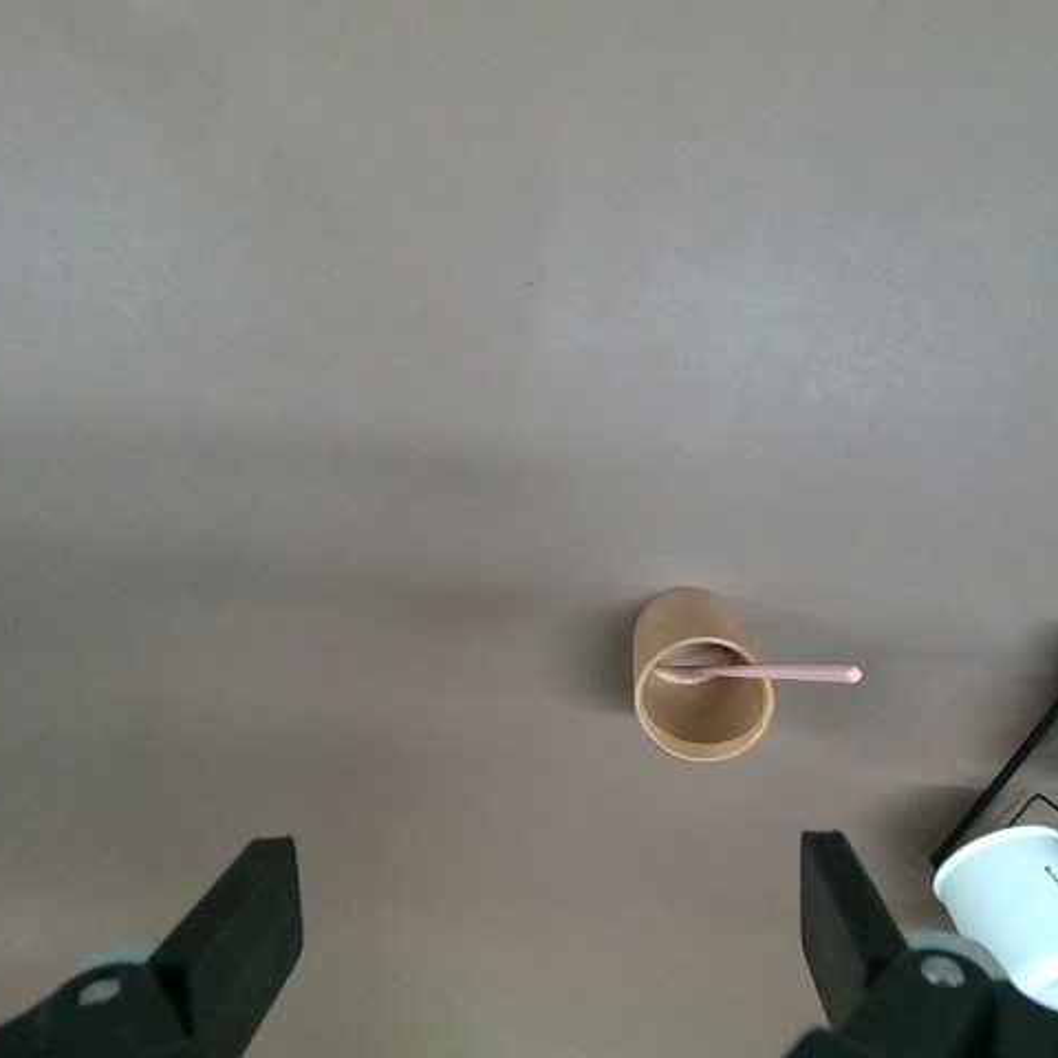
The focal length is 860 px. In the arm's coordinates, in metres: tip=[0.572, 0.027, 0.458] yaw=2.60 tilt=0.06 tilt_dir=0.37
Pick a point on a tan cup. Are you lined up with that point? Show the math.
Tan cup: at (704, 717)
Spot straight below the gripper: (611, 510)
Gap right in the picture ≈ 0.060 m
Gap up in the picture ≈ -0.123 m
Picture right, in the arm's axes = (cos(yaw), sin(yaw)) = (cos(2.60), sin(2.60)) = (-0.857, 0.516)
Picture up, in the arm's axes = (-sin(yaw), cos(yaw)) = (-0.516, -0.857)
Move = gap right · picture right + gap up · picture up = 0.060 · (-0.857, 0.516) + (-0.123) · (-0.516, -0.857) = (0.012, 0.136) m
New position = tip + move = (0.572, 0.027) + (0.012, 0.136) = (0.584, 0.163) m
Distance to move = √(0.012² + 0.136²) = 0.137 m
Lined up (within 0.02 m)? 0.137 ≥ 0.02, so no
